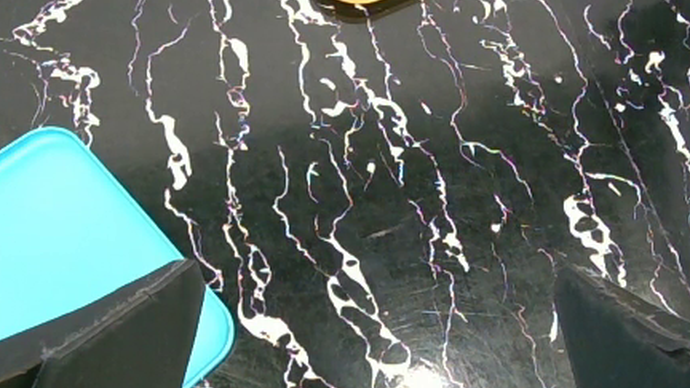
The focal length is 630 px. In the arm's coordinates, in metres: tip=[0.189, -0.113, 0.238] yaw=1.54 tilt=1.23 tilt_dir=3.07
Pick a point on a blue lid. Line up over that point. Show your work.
Blue lid: at (35, 233)
Going straight down, the gripper lands at: (337, 376)
Error right in the picture ≈ -0.182 m
Error up in the picture ≈ 0.076 m
Picture right, in the arm's axes = (cos(yaw), sin(yaw)) = (cos(1.54), sin(1.54)) = (0.031, 1.000)
Picture up, in the arm's axes = (-sin(yaw), cos(yaw)) = (-1.000, 0.031)
Move = error right × picture right + error up × picture up = -0.182 × (0.031, 1.000) + 0.076 × (-1.000, 0.031) = (-0.082, -0.180) m
Goal = tip + move = (0.189, -0.113) + (-0.082, -0.180) = (0.107, -0.293) m
Distance to move = √((-0.082)² + (-0.180)²) = 0.198 m
Lined up before the move (within 0.02 m)? 0.198 ≥ 0.02, so no
